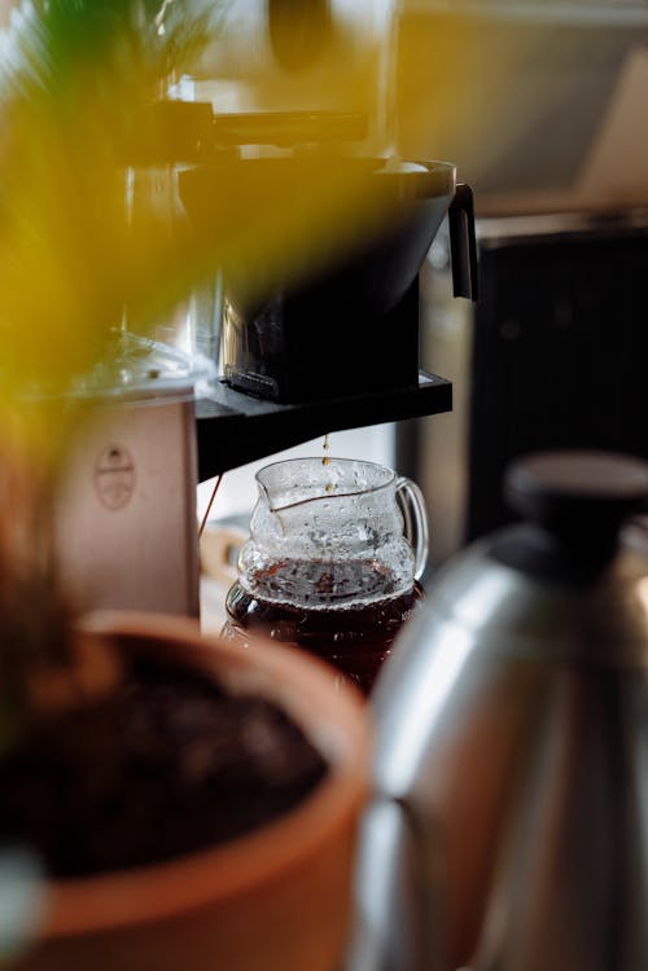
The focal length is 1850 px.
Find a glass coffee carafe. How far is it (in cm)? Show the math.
Pixel: (332, 561)
Endpoints: (311, 651), (353, 460)
Apparent size = sqrt((353 - 311)^2 + (651 - 460)^2) = 196 px
Physical size: about 11.5 cm
Distance = focal length * physical size / apparent size = 1850 * 11.5 / 196 = 108.5 cm
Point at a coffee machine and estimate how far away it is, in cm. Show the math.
Pixel: (262, 352)
Endpoints: (79, 605), (382, 158)
Apparent size = sqrt((382 - 79)^2 + (605 - 158)^2) = 540 px
Physical size: about 28.7 cm
Distance = focal length * physical size / apparent size = 1850 * 28.7 / 540 = 98.3 cm
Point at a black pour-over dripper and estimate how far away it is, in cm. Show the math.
Pixel: (345, 294)
Endpoints: (233, 387), (467, 188)
Apparent size = sqrt((467 - 233)^2 + (387 - 188)^2) = 307 px
Physical size: about 17.1 cm
Distance = focal length * physical size / apparent size = 1850 * 17.1 / 307 = 103.0 cm
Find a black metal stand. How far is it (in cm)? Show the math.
Pixel: (300, 424)
Endpoints: (198, 439), (450, 392)
Apparent size = sqrt((450 - 198)^2 + (439 - 392)^2) = 256 px
Physical size: about 14.1 cm
Distance = focal length * physical size / apparent size = 1850 * 14.1 / 256 = 101.9 cm
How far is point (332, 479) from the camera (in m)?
1.118
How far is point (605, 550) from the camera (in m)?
0.788
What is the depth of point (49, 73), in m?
0.792
